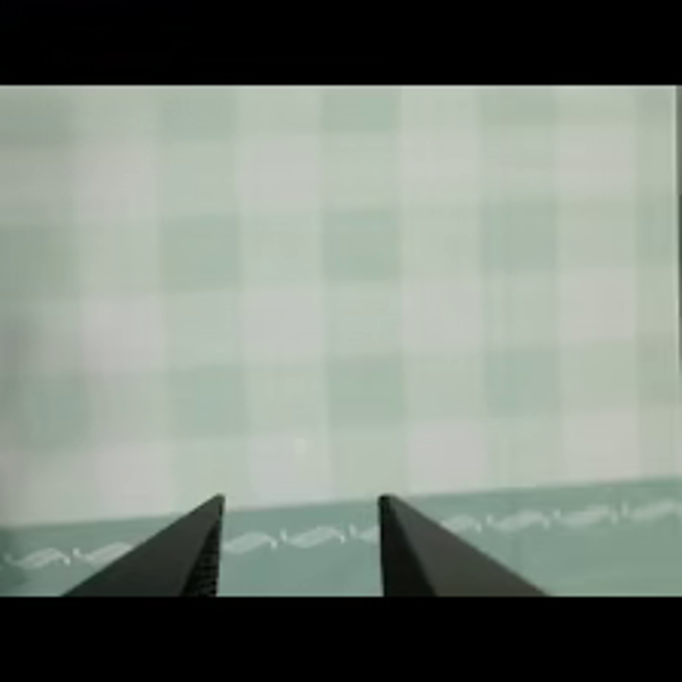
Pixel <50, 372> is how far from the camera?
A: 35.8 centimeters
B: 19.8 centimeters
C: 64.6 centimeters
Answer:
A
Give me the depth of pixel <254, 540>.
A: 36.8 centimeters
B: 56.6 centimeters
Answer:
A
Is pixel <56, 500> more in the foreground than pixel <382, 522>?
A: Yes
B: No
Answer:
B
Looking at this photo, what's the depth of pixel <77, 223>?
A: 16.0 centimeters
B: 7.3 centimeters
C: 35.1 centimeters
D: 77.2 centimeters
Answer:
C
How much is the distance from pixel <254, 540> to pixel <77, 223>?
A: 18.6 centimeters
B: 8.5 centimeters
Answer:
A
